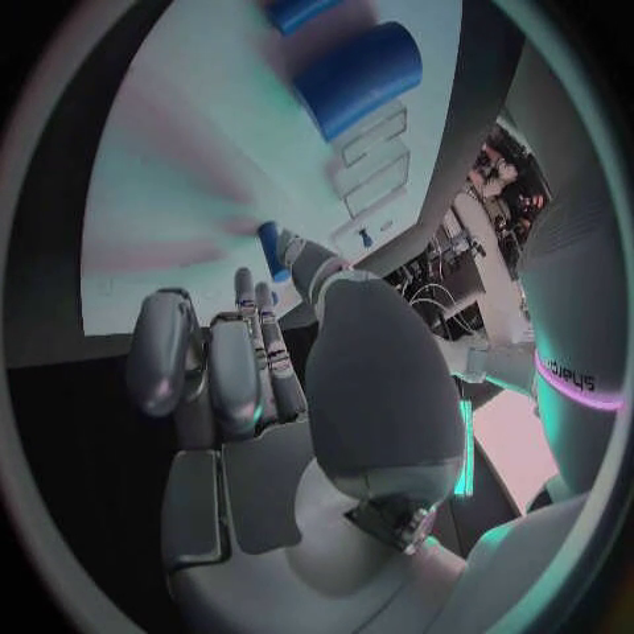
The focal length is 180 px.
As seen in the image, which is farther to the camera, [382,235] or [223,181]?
[382,235]

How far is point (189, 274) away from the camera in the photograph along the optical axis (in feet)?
0.48

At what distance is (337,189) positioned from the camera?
14.7cm

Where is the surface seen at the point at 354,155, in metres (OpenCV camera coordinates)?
(0.031, -0.095, 0.108)

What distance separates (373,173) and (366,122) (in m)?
0.04

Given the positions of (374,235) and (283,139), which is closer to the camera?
(283,139)

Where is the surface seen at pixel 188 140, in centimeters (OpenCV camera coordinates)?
(-6.5, -7.3, 6.2)

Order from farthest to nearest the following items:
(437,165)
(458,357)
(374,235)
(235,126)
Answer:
(458,357), (374,235), (437,165), (235,126)

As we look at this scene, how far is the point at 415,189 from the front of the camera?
201mm

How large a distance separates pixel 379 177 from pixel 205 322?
277 millimetres

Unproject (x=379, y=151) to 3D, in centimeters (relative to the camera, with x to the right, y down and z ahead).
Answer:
(5.2, -10.2, 10.9)

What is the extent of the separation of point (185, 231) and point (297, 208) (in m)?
0.10

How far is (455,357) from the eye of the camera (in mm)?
412

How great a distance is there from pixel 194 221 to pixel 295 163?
80mm

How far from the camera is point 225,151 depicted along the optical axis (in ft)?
0.26

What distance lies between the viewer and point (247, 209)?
4.93 inches

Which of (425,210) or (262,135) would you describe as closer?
(262,135)

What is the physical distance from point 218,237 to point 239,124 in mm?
80

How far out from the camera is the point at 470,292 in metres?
1.19

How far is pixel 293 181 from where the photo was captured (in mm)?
123

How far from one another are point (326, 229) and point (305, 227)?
0.110ft

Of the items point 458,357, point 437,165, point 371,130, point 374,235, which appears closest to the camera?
point 371,130

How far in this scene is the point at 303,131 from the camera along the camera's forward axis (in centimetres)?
9.0
